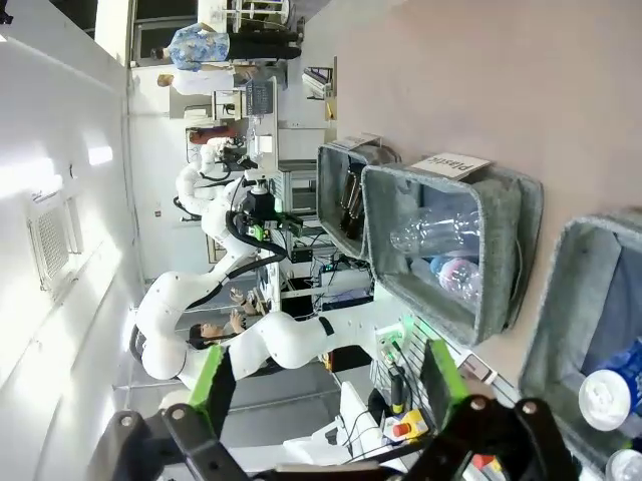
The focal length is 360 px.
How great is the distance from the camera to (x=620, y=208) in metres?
0.281

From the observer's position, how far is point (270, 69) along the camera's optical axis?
14.545ft

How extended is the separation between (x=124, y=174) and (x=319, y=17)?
3.955 metres

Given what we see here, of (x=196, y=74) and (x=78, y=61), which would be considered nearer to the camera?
(x=78, y=61)

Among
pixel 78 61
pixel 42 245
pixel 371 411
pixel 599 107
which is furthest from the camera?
pixel 78 61

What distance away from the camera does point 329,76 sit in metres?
2.759

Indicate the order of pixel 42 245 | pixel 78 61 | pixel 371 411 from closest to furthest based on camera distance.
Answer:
pixel 371 411 → pixel 42 245 → pixel 78 61

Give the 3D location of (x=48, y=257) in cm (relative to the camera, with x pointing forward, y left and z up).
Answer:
(244.1, 231.7, -6.4)

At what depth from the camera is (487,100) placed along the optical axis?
449mm

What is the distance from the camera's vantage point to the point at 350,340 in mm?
1020

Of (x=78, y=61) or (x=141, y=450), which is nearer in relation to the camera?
(x=141, y=450)

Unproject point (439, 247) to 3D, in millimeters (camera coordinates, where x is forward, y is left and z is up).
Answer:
(604, -205, 4)

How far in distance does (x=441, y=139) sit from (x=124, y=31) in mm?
5956

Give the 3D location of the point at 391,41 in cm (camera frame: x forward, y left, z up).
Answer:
(64.6, -14.3, 42.7)

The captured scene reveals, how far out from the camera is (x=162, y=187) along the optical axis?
5.681 metres

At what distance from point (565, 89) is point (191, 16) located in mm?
6170

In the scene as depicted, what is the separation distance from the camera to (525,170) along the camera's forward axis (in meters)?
0.408

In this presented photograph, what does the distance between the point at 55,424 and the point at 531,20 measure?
3.286 metres

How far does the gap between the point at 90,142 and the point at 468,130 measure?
14.993ft

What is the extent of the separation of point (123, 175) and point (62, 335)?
3.526m

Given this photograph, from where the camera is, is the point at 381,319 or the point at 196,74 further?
the point at 196,74

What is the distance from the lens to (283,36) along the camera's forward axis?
3899 millimetres

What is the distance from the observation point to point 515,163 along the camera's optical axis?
423 millimetres
